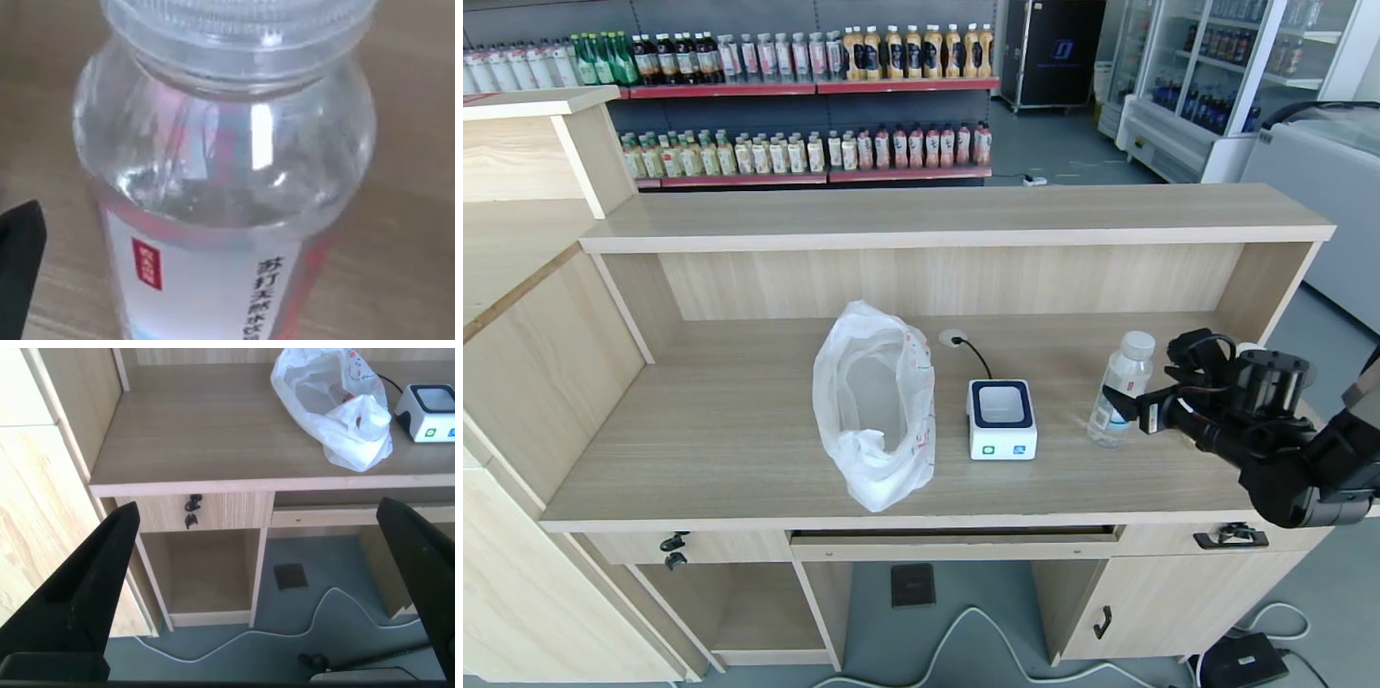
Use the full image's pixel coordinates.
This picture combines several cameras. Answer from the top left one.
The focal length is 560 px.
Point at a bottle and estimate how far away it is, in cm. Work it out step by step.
Pixel: (228, 282)
Opposite edges: (80, 161), (361, 181)
Size in pixels = sqrt((361 - 80)^2 + (181 - 161)^2) = 282 px
Real size: about 4.8 cm
Distance from the camera = focal length * real size / size in pixels = 560 * 4.8 / 282 = 9.5 cm
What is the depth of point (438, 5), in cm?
36.7
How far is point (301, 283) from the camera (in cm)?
11.4
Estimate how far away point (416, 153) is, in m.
0.301
